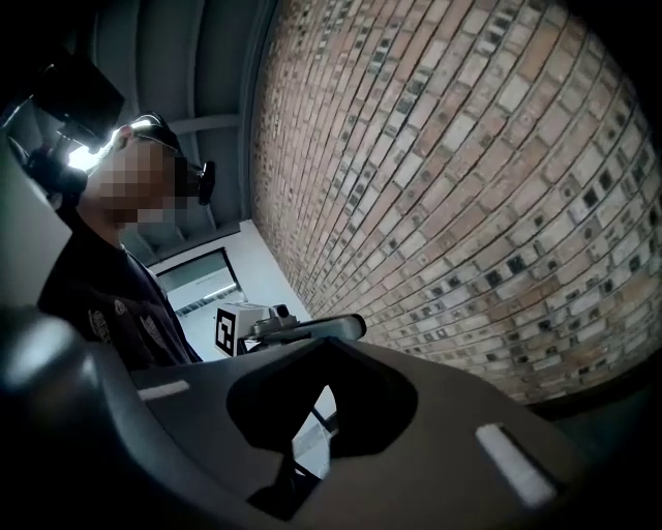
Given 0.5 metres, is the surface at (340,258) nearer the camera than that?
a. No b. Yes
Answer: a
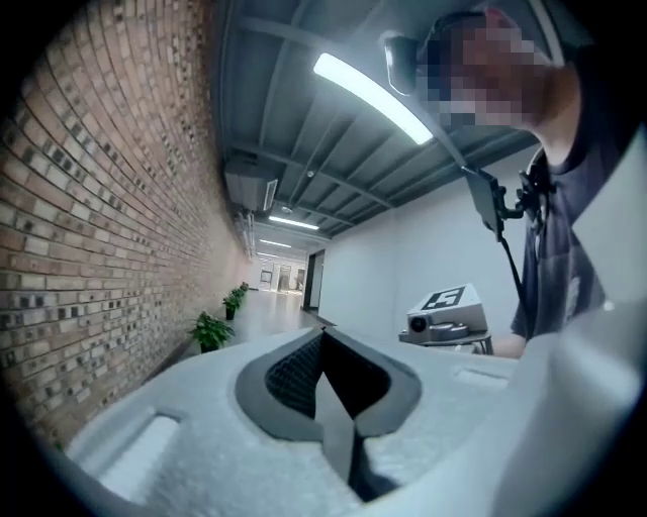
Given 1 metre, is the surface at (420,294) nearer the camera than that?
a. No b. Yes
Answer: a
